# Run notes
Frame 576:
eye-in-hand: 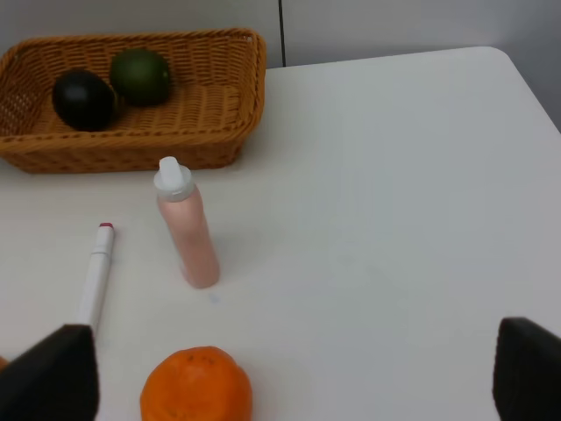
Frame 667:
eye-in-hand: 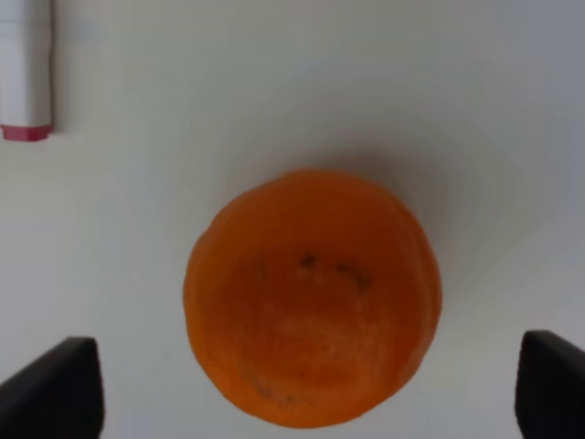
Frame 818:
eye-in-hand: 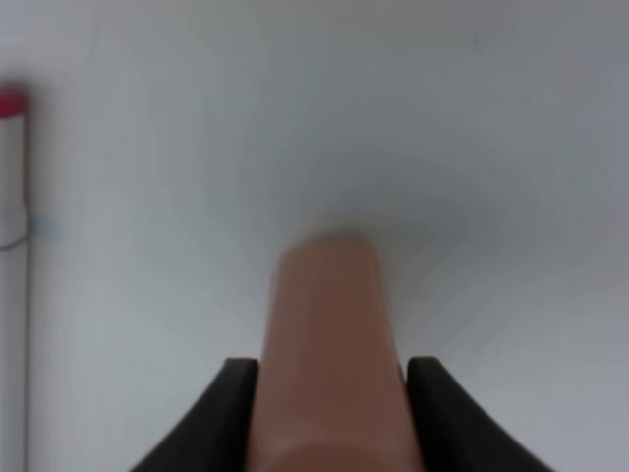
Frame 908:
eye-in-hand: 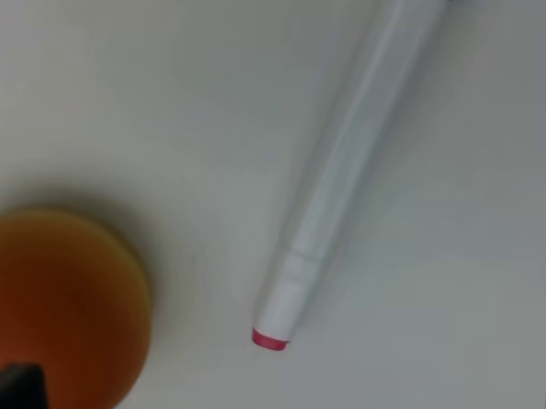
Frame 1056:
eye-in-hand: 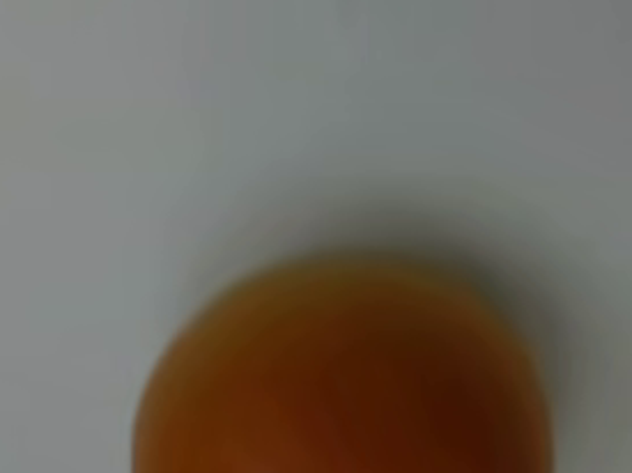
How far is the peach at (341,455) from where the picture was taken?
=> 18.6 cm
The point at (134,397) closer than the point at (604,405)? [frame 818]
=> No
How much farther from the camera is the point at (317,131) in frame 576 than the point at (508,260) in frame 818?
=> 41.1 cm
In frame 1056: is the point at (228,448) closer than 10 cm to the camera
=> No
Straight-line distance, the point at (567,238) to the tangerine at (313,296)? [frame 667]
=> 10.2 cm
